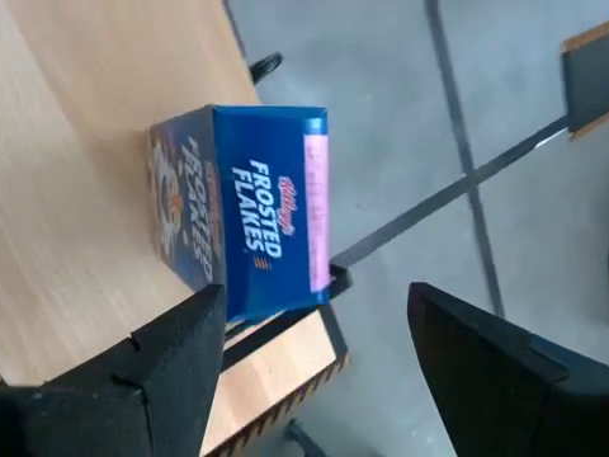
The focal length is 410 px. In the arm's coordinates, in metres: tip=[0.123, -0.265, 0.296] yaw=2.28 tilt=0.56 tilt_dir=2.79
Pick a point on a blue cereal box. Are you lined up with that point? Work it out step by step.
Blue cereal box: pixel (237, 158)
Spot straight below the gripper: (267, 276)
Error right in the image ≈ -0.010 m
Error up in the image ≈ 0.039 m
Image right, in the arm's axes = (cos(yaw), sin(yaw)) = (cos(2.28), sin(2.28)) = (-0.651, 0.759)
Image up, in the arm's axes = (-sin(yaw), cos(yaw)) = (-0.759, -0.651)
Move = error right × image right + error up × image up = -0.010 × (-0.651, 0.759) + 0.039 × (-0.759, -0.651) = (-0.023, -0.033) m
Target = tip + move = (0.123, -0.265) + (-0.023, -0.033) = (0.100, -0.298) m
Distance to move = √((-0.023)² + (-0.033)²) = 0.040 m
Lined up (within 0.02 m)? 0.040 ≥ 0.02, so no
